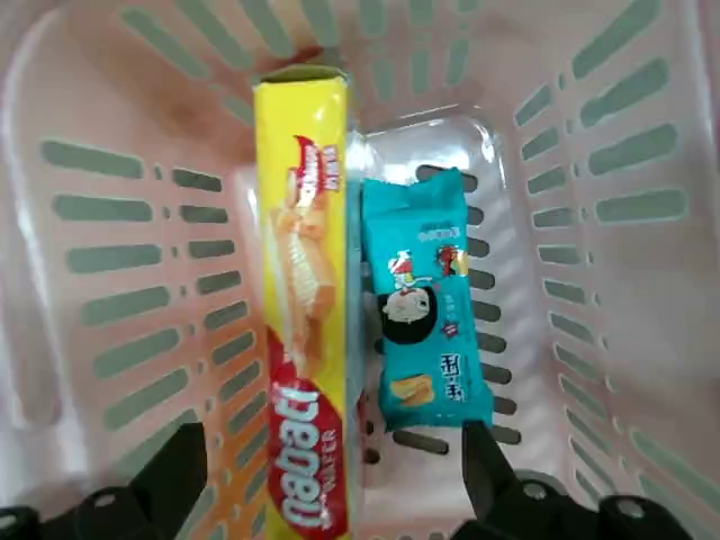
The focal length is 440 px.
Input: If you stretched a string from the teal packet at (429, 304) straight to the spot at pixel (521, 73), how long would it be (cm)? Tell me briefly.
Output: Somewhere around 10.9cm.
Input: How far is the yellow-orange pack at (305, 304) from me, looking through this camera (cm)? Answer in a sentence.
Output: I'd estimate 15.3cm.
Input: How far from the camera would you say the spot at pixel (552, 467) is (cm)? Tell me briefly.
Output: Looks like 24.2cm.
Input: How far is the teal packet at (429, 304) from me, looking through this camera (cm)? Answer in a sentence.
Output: The depth is 21.0cm.
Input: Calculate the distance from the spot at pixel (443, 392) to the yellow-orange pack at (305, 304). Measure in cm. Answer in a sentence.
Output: It comes to 9.5cm.
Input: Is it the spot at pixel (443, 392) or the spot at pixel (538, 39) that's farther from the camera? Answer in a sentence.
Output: The spot at pixel (443, 392) is more distant.
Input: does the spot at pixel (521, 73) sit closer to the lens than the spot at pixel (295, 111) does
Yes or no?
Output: No.
